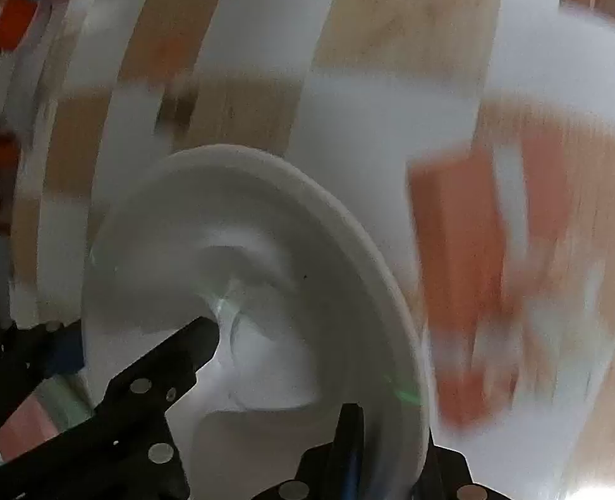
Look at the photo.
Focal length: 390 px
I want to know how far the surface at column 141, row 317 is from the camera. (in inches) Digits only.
5.6
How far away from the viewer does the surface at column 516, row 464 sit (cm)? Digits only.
11.7
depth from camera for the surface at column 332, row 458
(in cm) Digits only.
7.8
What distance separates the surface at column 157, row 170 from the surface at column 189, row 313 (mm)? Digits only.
55
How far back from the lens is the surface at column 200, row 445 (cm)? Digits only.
13.4
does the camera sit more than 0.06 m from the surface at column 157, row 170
Yes
